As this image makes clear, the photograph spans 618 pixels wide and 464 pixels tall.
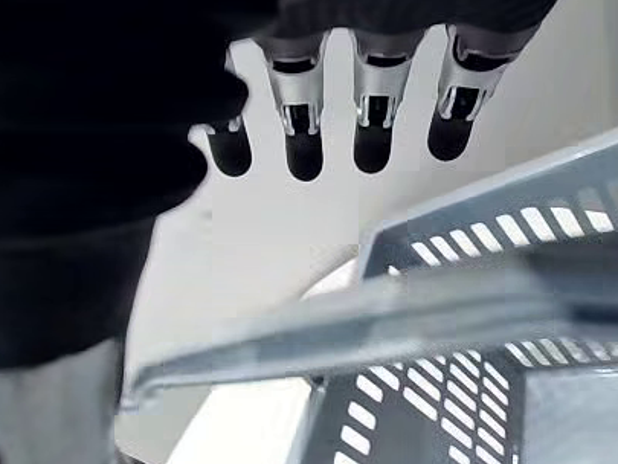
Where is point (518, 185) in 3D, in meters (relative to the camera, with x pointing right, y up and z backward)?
(0.109, 0.024, -0.244)

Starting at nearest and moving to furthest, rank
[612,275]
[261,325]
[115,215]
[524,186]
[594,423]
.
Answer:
[115,215] < [612,275] < [261,325] < [524,186] < [594,423]

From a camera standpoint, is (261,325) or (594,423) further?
(594,423)

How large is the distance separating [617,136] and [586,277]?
0.136 m

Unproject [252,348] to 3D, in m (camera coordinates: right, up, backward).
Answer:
(-0.017, -0.035, -0.139)

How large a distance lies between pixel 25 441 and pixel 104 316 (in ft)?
0.072

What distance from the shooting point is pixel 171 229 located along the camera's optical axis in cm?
56.9

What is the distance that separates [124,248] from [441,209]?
23.6 centimetres

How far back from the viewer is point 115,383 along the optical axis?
0.071 meters

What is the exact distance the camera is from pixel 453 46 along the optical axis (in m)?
0.123

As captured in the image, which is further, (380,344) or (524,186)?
(524,186)

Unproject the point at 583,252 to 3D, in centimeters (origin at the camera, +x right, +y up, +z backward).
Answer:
(6.6, -0.5, -11.3)

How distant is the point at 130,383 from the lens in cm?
18.0

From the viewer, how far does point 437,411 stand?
0.301m

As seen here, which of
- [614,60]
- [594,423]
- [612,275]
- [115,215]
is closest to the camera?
[115,215]

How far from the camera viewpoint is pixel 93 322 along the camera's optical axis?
0.203ft

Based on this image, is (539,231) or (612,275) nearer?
(612,275)

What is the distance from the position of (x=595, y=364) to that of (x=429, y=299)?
0.896 feet

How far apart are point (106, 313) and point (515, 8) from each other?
8.7cm

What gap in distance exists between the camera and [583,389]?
31.7 centimetres

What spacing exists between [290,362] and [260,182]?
0.437m

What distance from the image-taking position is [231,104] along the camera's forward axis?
6.4cm

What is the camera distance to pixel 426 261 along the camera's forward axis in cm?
30.4
